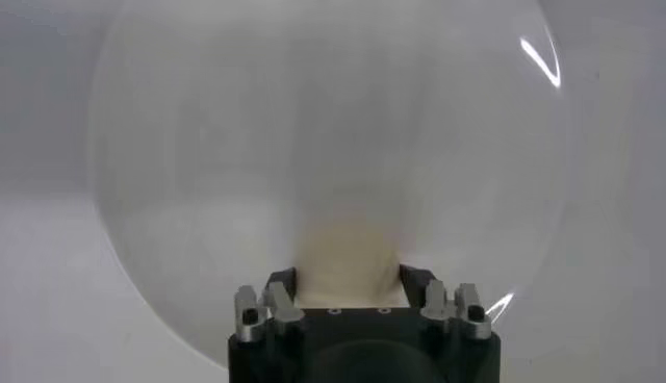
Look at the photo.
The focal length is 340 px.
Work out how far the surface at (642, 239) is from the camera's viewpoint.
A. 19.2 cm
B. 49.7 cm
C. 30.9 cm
C
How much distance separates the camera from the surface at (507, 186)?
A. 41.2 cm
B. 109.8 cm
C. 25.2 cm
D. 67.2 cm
C
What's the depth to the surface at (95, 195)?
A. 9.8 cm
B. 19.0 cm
B
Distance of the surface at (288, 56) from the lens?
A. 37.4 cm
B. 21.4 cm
B
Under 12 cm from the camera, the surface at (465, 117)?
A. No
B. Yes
A
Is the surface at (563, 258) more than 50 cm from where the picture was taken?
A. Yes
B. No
B
